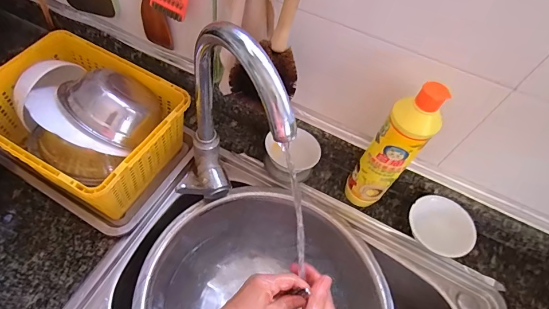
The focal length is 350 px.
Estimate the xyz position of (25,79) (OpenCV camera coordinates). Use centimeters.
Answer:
(-37.8, -11.4, 50.3)

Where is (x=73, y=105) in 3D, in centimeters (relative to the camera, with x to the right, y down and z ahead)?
(-27.9, -6.8, 46.6)

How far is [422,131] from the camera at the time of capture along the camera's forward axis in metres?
0.45

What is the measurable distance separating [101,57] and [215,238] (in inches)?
14.28

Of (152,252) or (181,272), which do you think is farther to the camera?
(181,272)

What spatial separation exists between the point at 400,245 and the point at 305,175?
0.604 feet

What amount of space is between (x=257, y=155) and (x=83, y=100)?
11.72 inches

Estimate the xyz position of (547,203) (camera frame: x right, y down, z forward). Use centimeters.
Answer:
(41.0, 7.5, 58.2)

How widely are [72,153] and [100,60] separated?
0.18 m

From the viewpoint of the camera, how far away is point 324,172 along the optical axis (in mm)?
638

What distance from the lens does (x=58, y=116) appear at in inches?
17.70

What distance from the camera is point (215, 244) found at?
0.59 m

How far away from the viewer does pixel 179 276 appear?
0.55m

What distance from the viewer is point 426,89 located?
422mm

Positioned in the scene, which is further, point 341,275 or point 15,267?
point 341,275

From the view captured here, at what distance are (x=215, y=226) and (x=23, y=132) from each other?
372 millimetres

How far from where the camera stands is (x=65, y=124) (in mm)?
447

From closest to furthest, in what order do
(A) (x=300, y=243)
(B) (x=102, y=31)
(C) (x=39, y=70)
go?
(A) (x=300, y=243), (C) (x=39, y=70), (B) (x=102, y=31)

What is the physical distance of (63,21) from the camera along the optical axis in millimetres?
700

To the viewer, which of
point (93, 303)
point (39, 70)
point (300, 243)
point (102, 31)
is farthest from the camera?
point (102, 31)

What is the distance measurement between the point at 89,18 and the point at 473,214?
76.7cm

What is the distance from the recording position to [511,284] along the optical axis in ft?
1.86
